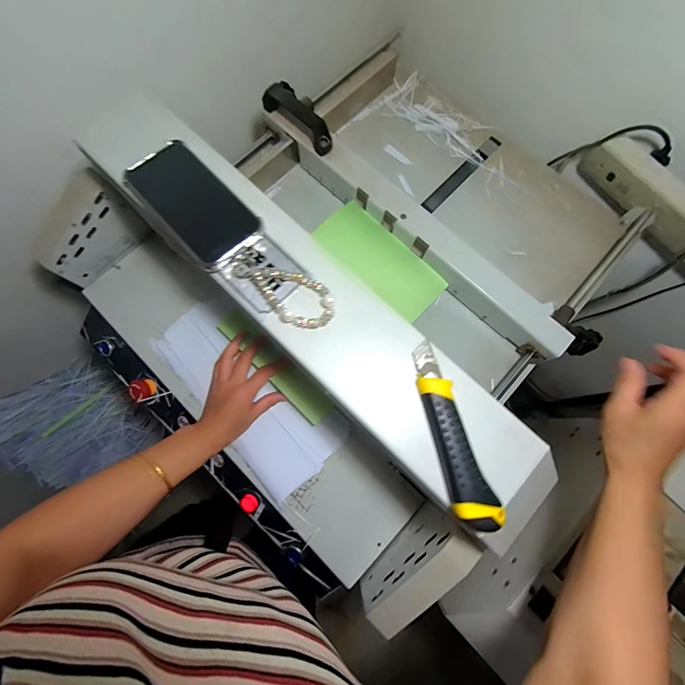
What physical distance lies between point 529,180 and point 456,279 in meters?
0.263

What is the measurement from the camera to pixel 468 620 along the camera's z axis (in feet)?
1.525

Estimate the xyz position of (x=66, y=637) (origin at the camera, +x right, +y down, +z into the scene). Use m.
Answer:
(-0.167, 0.179, 0.195)

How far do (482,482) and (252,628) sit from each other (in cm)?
20.7

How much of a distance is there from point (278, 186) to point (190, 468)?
0.474 metres

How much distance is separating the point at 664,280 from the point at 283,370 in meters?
0.755

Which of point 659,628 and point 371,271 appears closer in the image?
point 659,628

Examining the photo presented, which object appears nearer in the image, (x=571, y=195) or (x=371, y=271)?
(x=371, y=271)

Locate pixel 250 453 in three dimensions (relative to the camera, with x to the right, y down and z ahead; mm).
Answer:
(-133, 160, 467)

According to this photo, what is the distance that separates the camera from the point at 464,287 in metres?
0.508

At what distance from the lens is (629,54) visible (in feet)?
1.852

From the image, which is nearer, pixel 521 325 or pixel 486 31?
pixel 521 325

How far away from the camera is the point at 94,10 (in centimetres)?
30.5

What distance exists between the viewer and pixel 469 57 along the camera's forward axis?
2.248ft

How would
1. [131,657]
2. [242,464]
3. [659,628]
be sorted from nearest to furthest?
[131,657]
[659,628]
[242,464]

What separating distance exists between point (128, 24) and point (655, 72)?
2.606 ft

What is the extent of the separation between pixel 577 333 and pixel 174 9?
0.671 m

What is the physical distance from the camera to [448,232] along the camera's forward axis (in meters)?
0.564

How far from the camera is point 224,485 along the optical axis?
0.518 m

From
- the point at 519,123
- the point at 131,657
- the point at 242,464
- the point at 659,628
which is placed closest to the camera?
the point at 131,657

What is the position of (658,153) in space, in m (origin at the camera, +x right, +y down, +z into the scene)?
(0.506, -0.303, 0.517)

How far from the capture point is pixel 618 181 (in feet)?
1.886

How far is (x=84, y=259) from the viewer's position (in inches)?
19.56
